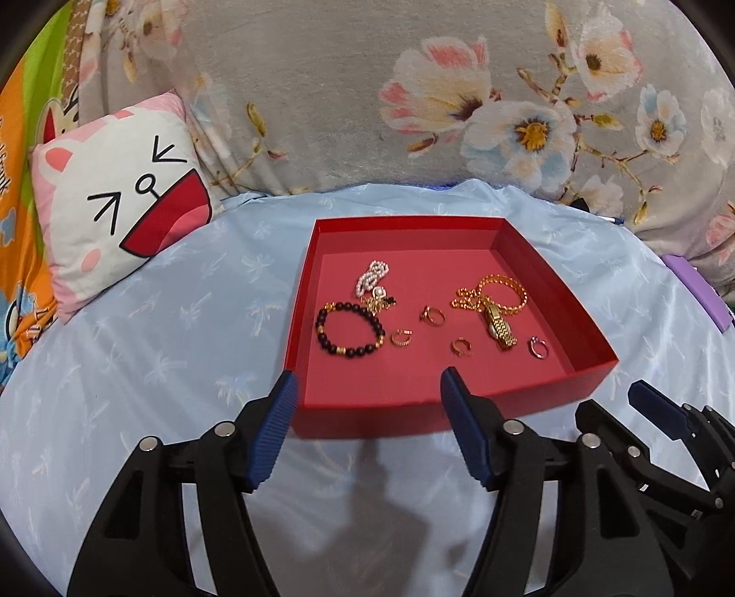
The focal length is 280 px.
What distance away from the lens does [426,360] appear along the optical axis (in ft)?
0.734

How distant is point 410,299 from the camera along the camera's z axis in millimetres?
281

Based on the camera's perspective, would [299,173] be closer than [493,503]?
No

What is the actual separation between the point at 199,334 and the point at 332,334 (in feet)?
0.450

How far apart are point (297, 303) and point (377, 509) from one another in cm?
15.3

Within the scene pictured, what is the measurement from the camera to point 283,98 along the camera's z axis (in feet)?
1.206

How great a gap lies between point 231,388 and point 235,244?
22.8cm

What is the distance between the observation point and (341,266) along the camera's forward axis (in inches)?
12.88

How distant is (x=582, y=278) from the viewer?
301mm

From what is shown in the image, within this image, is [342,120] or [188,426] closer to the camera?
[188,426]

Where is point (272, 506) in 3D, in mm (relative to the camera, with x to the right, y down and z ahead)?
(-58, 128, 131)

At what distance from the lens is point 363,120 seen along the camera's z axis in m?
0.397

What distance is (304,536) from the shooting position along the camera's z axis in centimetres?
11.8

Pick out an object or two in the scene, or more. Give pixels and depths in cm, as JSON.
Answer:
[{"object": "red tray", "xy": [368, 416], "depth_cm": 14.8}, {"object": "blue bedsheet", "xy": [138, 331], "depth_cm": 24.2}]

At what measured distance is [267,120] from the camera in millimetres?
397

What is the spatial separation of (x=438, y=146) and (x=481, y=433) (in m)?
0.466

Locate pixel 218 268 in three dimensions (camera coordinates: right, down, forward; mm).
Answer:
(-194, -39, 330)

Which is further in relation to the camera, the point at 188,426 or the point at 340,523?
the point at 188,426
